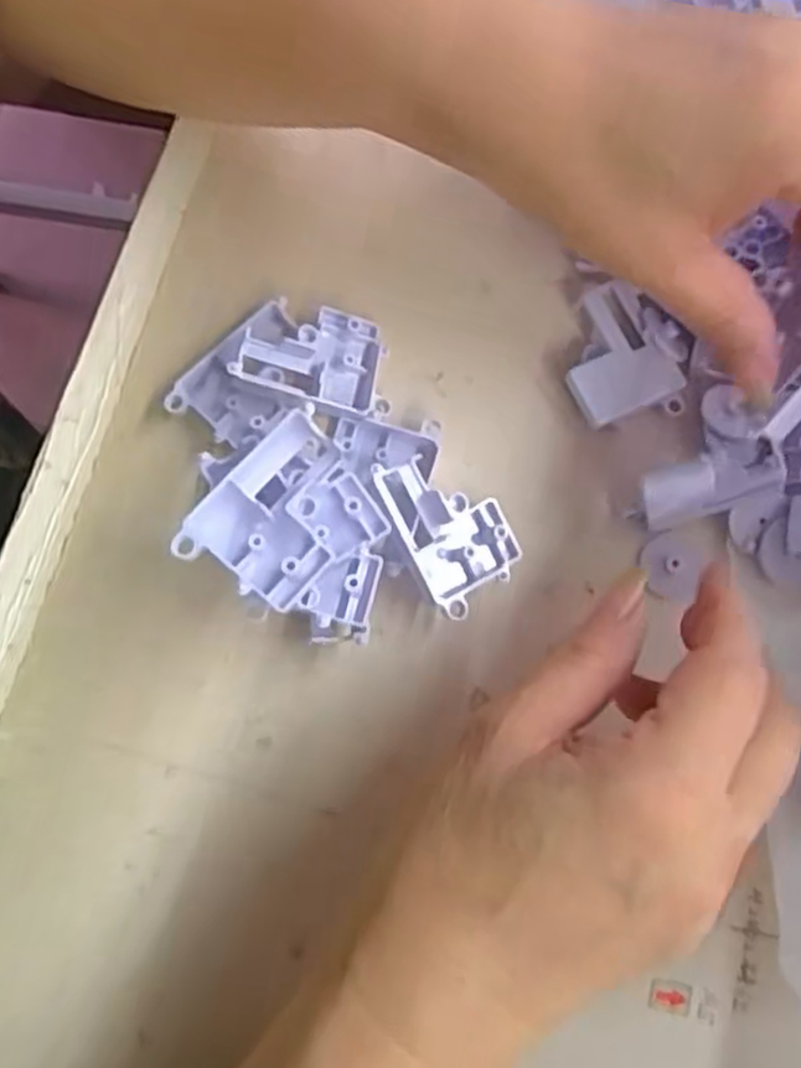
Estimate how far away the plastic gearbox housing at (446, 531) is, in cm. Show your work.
Edge pixels: (371, 468), (465, 618)
True size ≈ 5.7 cm
Size in pixels = √((465 - 371)² + (618 - 468)²) = 177 px
Focal length ≈ 870 px
Depth = focal length × true size / size in pixels = 870 × 5.7 / 177 = 28.0 cm
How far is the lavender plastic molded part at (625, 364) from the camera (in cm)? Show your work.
Edge pixels: (590, 287), (638, 412)
True size ≈ 4.6 cm
Size in pixels = √((638 - 590)² + (412 - 287)²) = 134 px
Depth = focal length × true size / size in pixels = 870 × 4.6 / 134 = 29.9 cm
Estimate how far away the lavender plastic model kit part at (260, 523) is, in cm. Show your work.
Edge pixels: (305, 411), (175, 557)
True size ≈ 5.3 cm
Size in pixels = √((305 - 175)² + (557 - 411)²) = 195 px
Depth = focal length × true size / size in pixels = 870 × 5.3 / 195 = 23.6 cm
